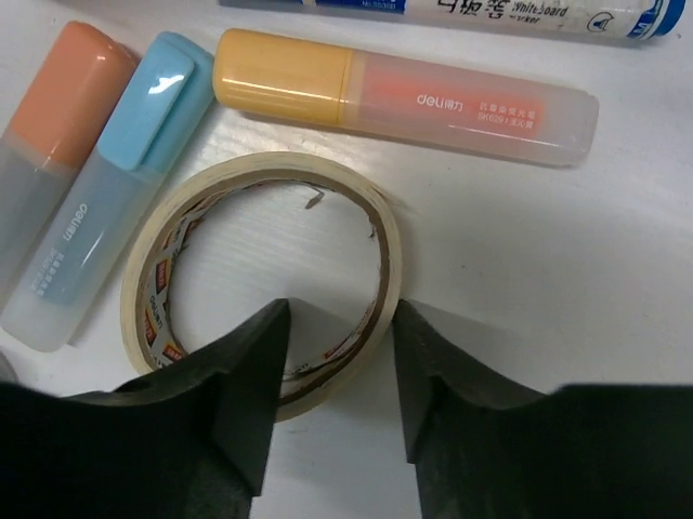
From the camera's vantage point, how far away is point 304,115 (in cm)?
13.0

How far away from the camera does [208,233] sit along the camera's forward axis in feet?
0.491

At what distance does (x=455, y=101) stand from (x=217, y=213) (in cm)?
8.7

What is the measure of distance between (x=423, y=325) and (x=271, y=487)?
0.098m

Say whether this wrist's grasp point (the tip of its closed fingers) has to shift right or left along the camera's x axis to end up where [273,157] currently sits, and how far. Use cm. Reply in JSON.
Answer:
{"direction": "left", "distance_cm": 1.9}

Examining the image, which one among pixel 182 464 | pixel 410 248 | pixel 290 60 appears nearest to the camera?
pixel 182 464

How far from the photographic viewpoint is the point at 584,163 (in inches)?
5.52

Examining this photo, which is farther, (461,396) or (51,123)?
(51,123)

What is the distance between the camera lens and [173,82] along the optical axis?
12.9 centimetres

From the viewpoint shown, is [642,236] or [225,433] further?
[642,236]

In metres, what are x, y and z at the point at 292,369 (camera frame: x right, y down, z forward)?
(-0.023, 0.041, 0.153)

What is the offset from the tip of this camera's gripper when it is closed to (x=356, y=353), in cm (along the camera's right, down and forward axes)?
(0.6, 1.2, -1.4)

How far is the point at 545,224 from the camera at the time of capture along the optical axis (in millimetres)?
143

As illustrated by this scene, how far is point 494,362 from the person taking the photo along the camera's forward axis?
150 mm

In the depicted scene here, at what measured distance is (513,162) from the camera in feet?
0.464

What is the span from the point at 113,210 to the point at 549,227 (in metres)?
0.146

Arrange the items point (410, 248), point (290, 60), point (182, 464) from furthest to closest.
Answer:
point (410, 248) → point (290, 60) → point (182, 464)

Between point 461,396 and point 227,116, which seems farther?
point 227,116

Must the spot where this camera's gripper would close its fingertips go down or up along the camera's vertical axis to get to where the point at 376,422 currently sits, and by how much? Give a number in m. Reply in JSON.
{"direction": "down", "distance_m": 0.042}

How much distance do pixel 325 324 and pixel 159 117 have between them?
0.086m

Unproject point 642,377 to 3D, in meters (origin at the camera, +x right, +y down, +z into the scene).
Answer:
(0.101, 0.043, 0.148)

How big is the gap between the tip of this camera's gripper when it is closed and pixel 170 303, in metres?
0.061

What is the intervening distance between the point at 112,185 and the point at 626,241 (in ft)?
0.563

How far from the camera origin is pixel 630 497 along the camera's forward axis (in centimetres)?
3.0

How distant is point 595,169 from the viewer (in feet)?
0.460

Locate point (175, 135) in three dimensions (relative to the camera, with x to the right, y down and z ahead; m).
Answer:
(-0.057, -0.039, 0.134)

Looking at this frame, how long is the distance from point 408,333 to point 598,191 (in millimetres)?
84
